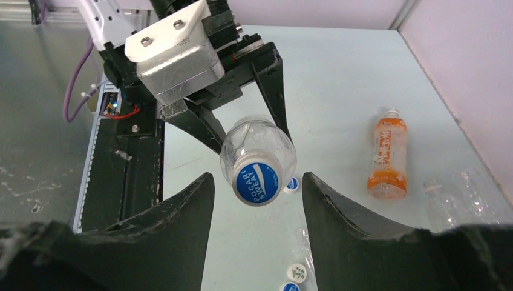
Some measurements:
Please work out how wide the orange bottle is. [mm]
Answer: 57 mm
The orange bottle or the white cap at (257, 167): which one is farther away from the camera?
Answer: the orange bottle
